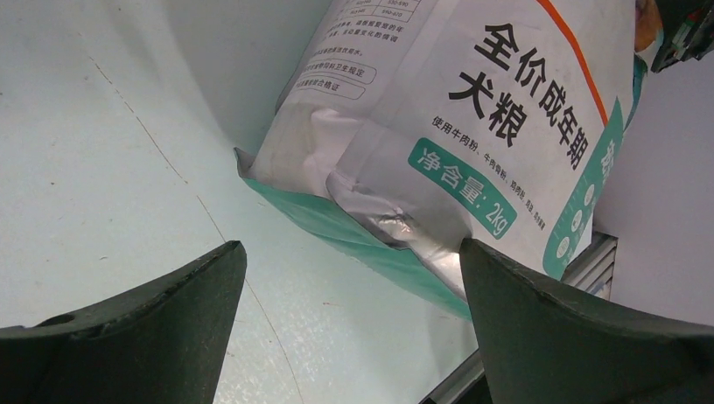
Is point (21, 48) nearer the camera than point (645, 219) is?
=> yes
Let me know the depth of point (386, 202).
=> 13.0 centimeters
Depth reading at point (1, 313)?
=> 15.9 centimeters
